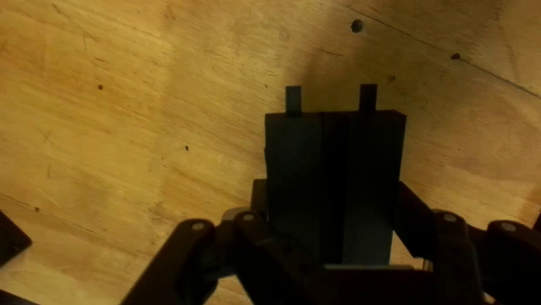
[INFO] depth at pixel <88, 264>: 0.36 metres.
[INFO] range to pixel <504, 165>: 0.26 metres.
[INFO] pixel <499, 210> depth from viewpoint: 0.28 metres.
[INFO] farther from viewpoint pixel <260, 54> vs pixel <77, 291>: Pixel <77, 291>.
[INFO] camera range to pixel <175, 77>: 0.27 metres.
